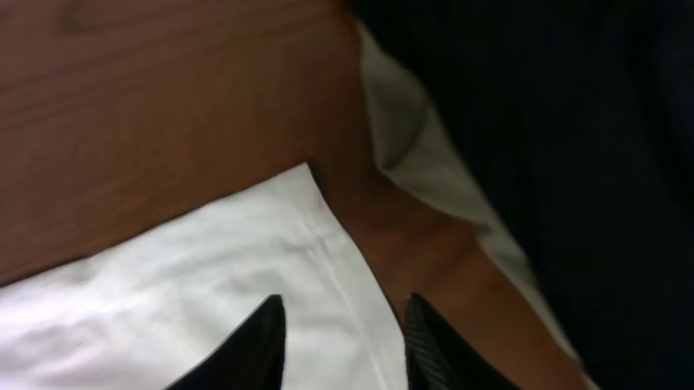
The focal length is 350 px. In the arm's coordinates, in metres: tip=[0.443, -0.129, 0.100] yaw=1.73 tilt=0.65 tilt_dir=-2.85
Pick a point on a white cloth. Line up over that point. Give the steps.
White cloth: pixel (119, 319)
Where the gripper would land: (361, 296)
Offset right in the image ~ -0.139 m
Offset up in the image ~ -0.016 m
Image right, in the arm's axes = (cos(yaw), sin(yaw)) = (cos(1.73), sin(1.73)) = (-0.159, 0.987)
Image up, in the arm's axes = (-sin(yaw), cos(yaw)) = (-0.987, -0.159)
Move = offset right * image right + offset up * image up = -0.139 * (-0.159, 0.987) + (-0.016) * (-0.987, -0.159) = (0.038, -0.135) m
Target = tip + move = (0.443, -0.129) + (0.038, -0.135) = (0.481, -0.264) m
Length of the move = sqrt(0.038**2 + (-0.135)**2) = 0.140 m
Already lined up (within 0.02 m)? 0.140 >= 0.02, so no
